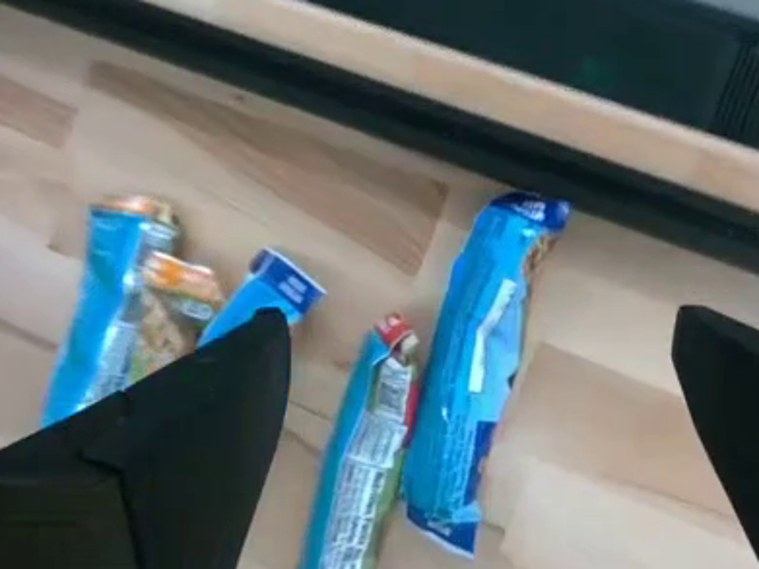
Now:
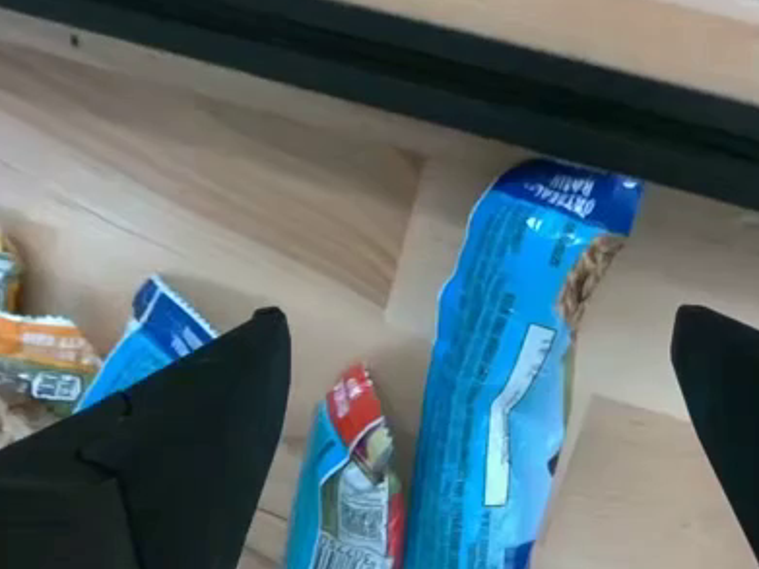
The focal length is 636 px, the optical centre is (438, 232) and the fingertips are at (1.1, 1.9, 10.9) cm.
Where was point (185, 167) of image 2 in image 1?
[297, 180]
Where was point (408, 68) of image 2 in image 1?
[446, 132]
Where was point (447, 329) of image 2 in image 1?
[456, 282]
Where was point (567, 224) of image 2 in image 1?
[529, 225]
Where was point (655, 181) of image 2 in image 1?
[580, 206]
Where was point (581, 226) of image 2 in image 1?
[536, 226]
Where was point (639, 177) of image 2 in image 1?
[570, 201]
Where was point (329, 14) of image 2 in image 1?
[400, 97]
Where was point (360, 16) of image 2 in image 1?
[420, 101]
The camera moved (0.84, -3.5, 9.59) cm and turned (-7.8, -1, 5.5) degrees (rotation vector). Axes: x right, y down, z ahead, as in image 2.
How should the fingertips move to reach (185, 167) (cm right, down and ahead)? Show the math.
In image 1: (297, 180)
Lens distortion: small
With the camera's turn undone = (297, 180) rotated by (7.8, 1, -5.5) degrees = (297, 105)
Disparity in x = 297 − 185 = 112 px
Pixels from centre = 297 − 438 = -141 px
Depth = (focal length × move right − pixels from centre × move ahead) / disparity = (636 × 0.84 − (-141) × 9.59) / 112 = (534.24 − (-1352.19)) / 112 = 1886.43 / 112 = 16.8 cm
Right of the camera = (x − centre x) × depth / focal length = (185 − 438) × 16.8 / 636 = -6.7 cm
Down from the camera = (y − centre y) × depth / focal length = (167 − 232) × 16.8 / 636 = -1.7 cm
Offset = (right, down, depth) − fingertips = (-6.7, -1.7, 16.8) − (1.1, 1.9, 10.9) = (-7.8, -3.6, 5.9) cm
Between the fingers? no
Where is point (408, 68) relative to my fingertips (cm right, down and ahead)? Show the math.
In image 1: (446, 132)
Lens distortion: small
With the camera's turn undone = (446, 132) rotated by (7.8, 1, -5.5) degrees = (443, 40)
Disparity in x = 443 − 408 = 35 px
Pixels from centre = 443 − 438 = 5 px
Depth = (focal length × move right − pixels from centre × move ahead) / disparity = (636 × 0.84 − 5 × 9.59) / 35 = (534.24 − 47.95) / 35 = 486.29 / 35 = 13.9 cm
Right of the camera = (x − centre x) × depth / focal length = (408 − 438) × 13.9 / 636 = -0.7 cm
Down from the camera = (y − centre y) × depth / focal length = (68 − 232) × 13.9 / 636 = -3.6 cm
Offset = (right, down, depth) − fingertips = (-0.7, -3.6, 13.9) − (1.1, 1.9, 10.9) = (-1.8, -5.5, 3.0) cm
Between the fingers? no
